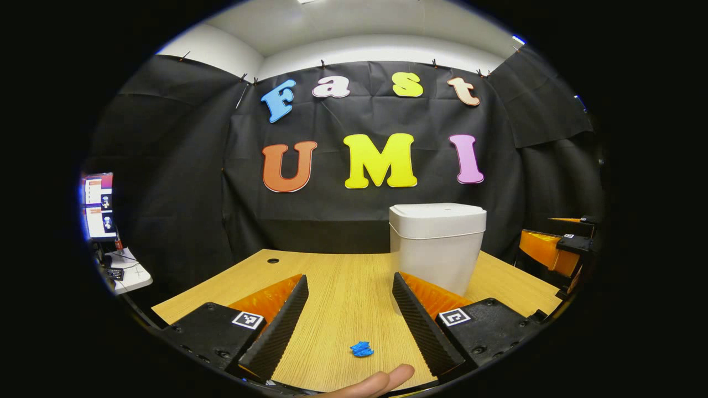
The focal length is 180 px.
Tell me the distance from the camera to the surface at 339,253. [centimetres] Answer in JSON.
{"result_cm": 77}
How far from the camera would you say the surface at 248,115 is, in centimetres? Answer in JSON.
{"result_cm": 80}
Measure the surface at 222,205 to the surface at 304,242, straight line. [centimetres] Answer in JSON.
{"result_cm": 52}
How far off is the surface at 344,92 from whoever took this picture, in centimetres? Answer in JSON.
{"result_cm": 81}
